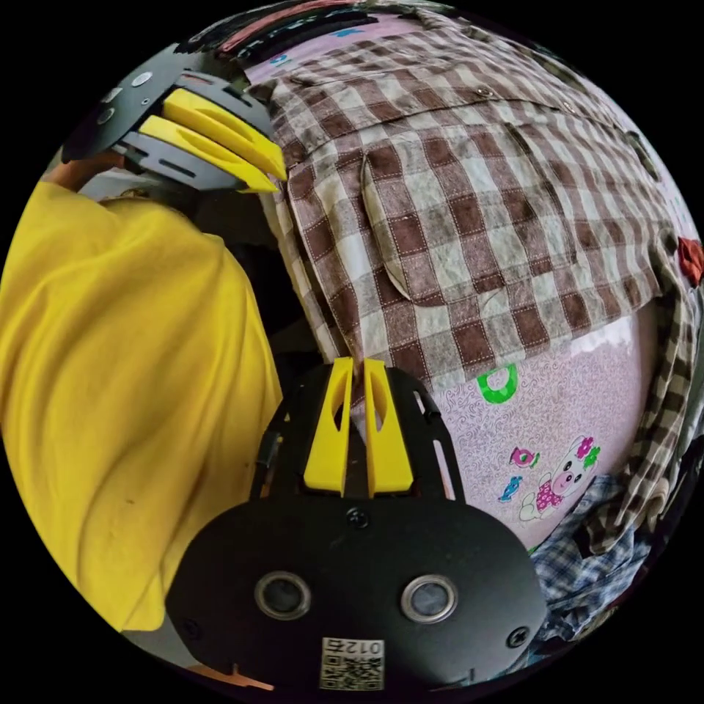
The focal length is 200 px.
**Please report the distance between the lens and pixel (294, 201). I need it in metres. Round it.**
0.17 m

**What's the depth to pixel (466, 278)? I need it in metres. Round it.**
0.15 m

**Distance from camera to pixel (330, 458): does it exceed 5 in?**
No

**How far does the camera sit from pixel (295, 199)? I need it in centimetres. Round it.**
17 cm

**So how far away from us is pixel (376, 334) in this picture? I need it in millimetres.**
179 mm

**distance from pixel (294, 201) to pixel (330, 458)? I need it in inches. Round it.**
9 in

